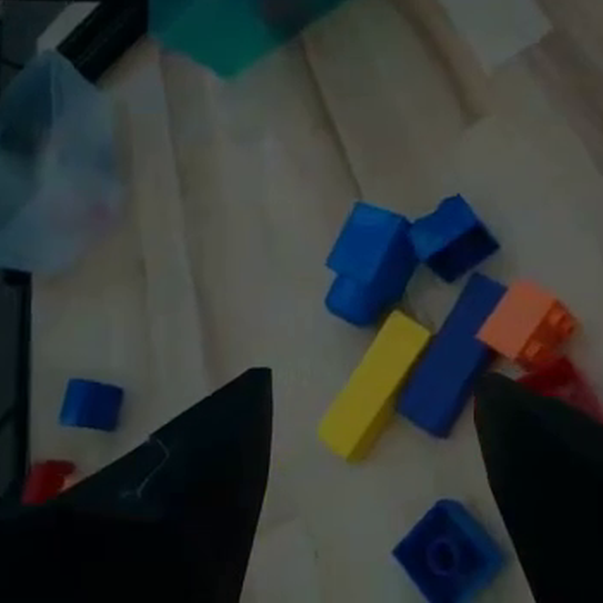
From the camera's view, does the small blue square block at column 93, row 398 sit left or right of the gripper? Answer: left
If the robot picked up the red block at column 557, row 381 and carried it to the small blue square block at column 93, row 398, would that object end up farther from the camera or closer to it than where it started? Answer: farther
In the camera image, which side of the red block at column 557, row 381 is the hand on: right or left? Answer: left
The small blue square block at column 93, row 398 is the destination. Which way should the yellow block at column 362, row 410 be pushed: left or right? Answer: left
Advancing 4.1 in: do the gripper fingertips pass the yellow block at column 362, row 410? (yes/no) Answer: No
